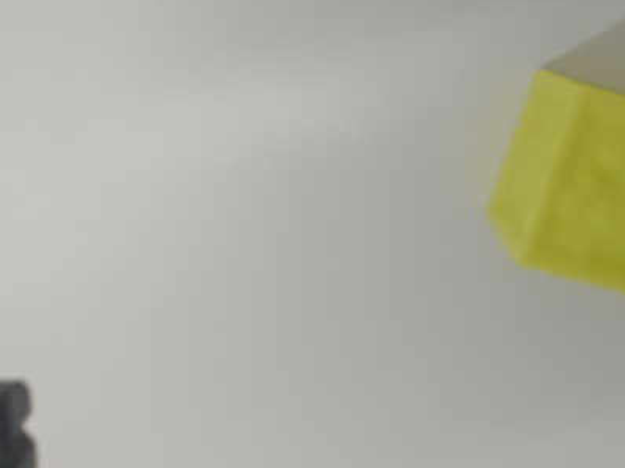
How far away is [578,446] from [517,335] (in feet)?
0.177

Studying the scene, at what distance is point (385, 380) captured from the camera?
0.991ft

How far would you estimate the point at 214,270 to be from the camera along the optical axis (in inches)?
11.44

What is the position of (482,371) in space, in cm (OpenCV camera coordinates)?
(6.4, 5.2, 30.0)

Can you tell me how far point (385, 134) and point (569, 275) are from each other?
0.080 meters

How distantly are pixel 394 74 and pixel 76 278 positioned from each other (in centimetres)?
13.6

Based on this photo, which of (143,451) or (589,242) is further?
(143,451)

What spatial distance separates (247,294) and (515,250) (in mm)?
104

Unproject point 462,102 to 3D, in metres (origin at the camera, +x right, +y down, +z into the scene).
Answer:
(0.051, -0.045, 0.268)

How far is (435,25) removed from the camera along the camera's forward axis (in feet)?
0.854

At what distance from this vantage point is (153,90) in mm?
271

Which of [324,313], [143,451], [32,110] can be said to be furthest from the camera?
[143,451]

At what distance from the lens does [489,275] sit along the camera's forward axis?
0.288m

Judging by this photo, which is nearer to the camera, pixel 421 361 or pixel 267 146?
pixel 267 146

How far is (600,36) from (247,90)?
12.0 cm

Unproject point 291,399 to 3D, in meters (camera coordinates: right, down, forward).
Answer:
(-0.008, 0.063, 0.306)

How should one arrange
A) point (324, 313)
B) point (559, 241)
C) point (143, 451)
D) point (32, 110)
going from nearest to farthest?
point (559, 241)
point (32, 110)
point (324, 313)
point (143, 451)

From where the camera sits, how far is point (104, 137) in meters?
0.276

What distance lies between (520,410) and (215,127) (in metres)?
0.156

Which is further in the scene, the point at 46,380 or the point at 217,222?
the point at 46,380

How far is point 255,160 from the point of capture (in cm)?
27.7

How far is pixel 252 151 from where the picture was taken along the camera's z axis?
0.906ft

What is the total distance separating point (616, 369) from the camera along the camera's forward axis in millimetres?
298
